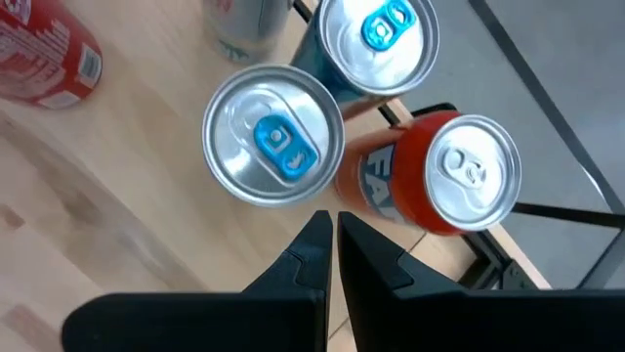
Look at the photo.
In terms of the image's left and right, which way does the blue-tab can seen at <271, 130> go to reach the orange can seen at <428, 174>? right
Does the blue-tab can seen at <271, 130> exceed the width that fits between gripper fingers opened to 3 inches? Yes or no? No.
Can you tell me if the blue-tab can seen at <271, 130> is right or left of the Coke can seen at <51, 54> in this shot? right
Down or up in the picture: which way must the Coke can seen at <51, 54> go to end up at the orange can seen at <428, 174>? down
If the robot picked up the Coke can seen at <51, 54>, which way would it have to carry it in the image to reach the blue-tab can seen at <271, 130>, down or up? down
